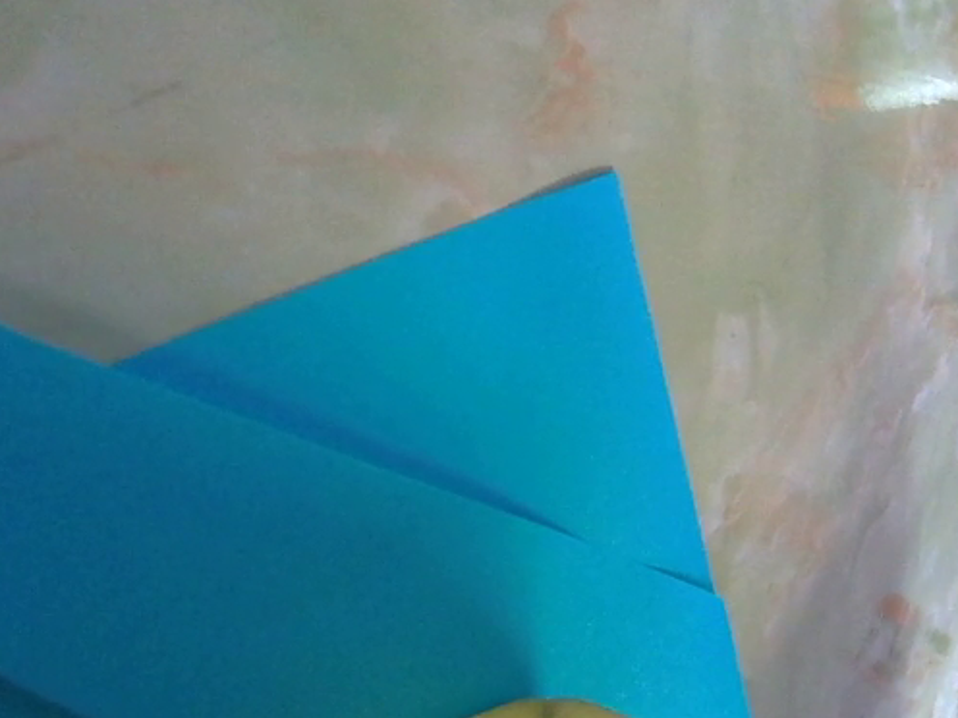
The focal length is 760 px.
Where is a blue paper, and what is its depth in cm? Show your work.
Pixel: (481, 359)
Opposite edges: (416, 475), (517, 206)
Span in pixels = √((517 - 416)² + (475 - 206)²) = 287 px
Physical span ≈ 3.0 cm
Depth = focal length · physical span / span in pixels = 760 · 3.0 / 287 = 7.9 cm
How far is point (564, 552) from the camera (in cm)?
9.1
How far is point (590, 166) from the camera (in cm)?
8.8
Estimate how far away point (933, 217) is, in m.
0.197
